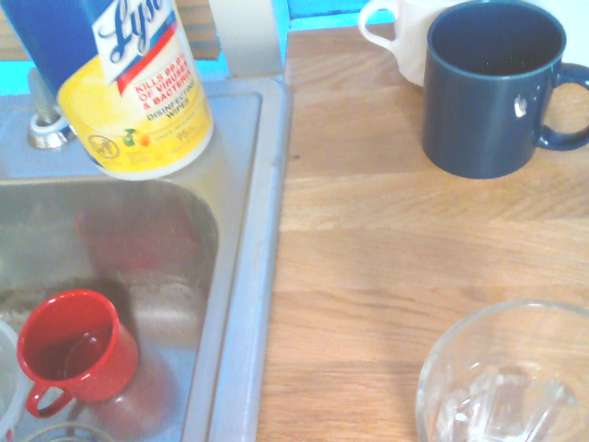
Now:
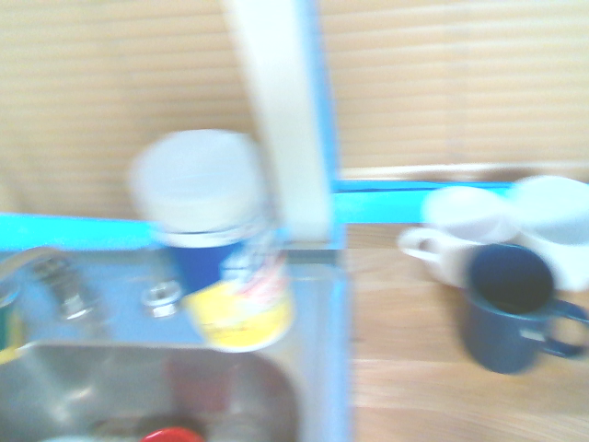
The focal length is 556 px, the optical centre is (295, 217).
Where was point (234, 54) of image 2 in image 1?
out of view
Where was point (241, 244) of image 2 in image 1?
out of view
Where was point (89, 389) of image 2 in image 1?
out of view
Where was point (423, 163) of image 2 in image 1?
out of view
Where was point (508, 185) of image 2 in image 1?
out of view
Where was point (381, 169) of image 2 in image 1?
out of view
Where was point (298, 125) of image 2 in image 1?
out of view
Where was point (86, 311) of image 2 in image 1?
out of view
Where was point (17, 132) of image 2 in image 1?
out of view
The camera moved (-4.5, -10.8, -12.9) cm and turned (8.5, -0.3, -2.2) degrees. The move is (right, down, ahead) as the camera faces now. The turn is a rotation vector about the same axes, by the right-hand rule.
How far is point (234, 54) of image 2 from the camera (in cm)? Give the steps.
Match in image 1: out of view, so can't triangulate
Depth by eye: about 59.1 cm
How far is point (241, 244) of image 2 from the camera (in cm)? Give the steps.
Match in image 1: out of view, so can't triangulate
Depth by eye: about 47.3 cm
